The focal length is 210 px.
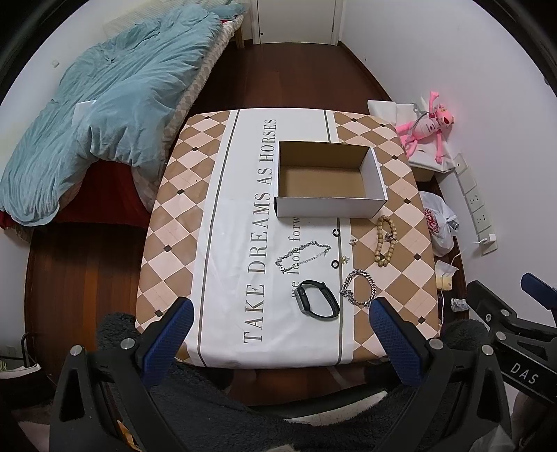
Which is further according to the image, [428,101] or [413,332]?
[428,101]

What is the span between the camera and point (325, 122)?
18.24 inches

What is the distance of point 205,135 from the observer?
1.482 feet

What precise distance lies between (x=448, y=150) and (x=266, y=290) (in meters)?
0.989

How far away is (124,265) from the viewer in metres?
0.803

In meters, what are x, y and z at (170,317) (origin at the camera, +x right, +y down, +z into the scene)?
(-0.052, 0.038, 0.086)

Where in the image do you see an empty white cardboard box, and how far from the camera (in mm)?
(327, 181), 398 mm

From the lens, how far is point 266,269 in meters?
0.340

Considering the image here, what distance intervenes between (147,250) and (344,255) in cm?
36.3

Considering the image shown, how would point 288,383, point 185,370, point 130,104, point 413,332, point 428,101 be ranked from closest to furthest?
point 413,332, point 185,370, point 130,104, point 288,383, point 428,101

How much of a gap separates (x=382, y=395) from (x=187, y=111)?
903 mm

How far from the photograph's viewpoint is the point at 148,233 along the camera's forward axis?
0.364 metres

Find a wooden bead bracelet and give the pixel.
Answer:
[385, 240]

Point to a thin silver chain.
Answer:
(302, 257)

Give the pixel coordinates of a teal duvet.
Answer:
[104,115]

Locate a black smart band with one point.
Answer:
(318, 299)

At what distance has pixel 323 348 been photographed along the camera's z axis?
29.5cm

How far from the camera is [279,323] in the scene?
0.311 meters

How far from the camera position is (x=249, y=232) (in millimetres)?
364

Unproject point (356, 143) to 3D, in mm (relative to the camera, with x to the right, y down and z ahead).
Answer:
(175, -217, 439)

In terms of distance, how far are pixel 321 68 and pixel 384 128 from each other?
1.435m

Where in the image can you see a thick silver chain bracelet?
(359, 288)

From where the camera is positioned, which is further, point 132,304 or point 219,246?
point 132,304
